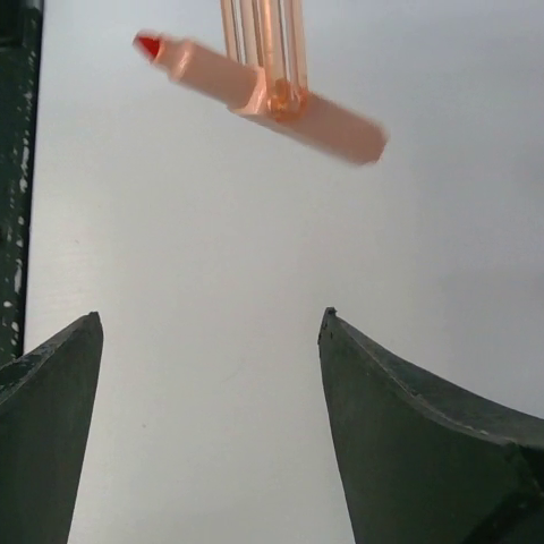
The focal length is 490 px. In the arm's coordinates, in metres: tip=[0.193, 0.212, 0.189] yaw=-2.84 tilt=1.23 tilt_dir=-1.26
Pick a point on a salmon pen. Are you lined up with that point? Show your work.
Salmon pen: pixel (321, 124)
Spot straight below the gripper: (224, 388)
Offset right in the image ≈ 0.031 m
Offset up in the image ≈ 0.045 m
Image right, in the arm's axes = (cos(yaw), sin(yaw)) = (cos(-2.84), sin(-2.84)) = (-0.955, -0.297)
Image up, in the arm's axes = (-sin(yaw), cos(yaw)) = (0.297, -0.955)
Move = offset right × image right + offset up × image up = 0.031 × (-0.955, -0.297) + 0.045 × (0.297, -0.955) = (-0.016, -0.052) m
Target = tip + move = (0.193, 0.212) + (-0.016, -0.052) = (0.177, 0.160) m
Length of the move = √((-0.016)² + (-0.052)²) = 0.054 m
Lined up (within 0.02 m)? 0.054 ≥ 0.02, so no
